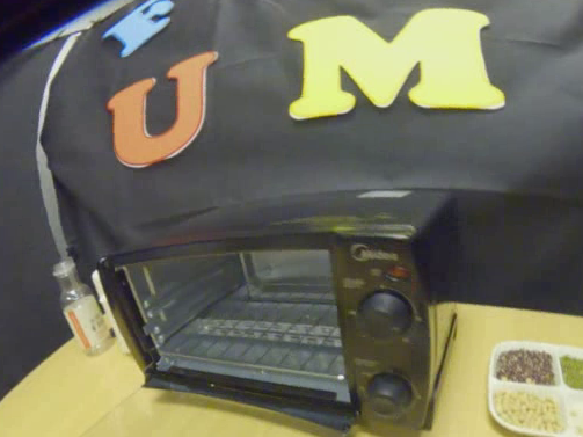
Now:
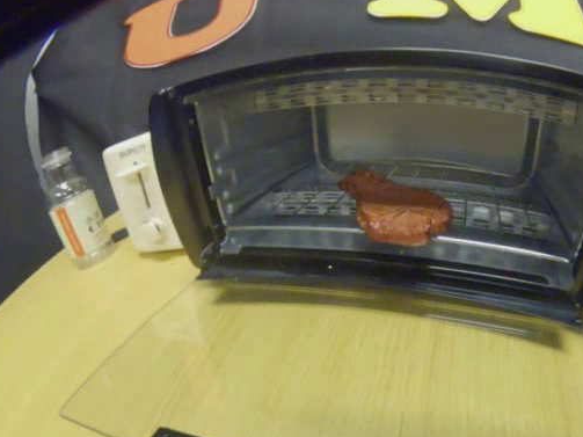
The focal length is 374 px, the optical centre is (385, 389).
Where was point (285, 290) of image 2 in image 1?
[196, 394]
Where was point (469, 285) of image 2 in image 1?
[281, 401]
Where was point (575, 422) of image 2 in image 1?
out of view
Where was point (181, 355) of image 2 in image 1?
[130, 433]
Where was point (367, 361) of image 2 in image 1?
out of view
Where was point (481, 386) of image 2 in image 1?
out of view
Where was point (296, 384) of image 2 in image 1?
out of view
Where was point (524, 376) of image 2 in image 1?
out of view
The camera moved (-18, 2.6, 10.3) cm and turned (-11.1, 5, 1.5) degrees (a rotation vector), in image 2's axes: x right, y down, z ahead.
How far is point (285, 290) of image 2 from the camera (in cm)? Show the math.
In image 1: (196, 394)
Lens distortion: too large to triangulate
Depth by eye ≈ 27.2 cm
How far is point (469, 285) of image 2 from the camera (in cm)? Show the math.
In image 1: (281, 401)
Lens distortion: too large to triangulate
Depth by eye ≈ 22.4 cm
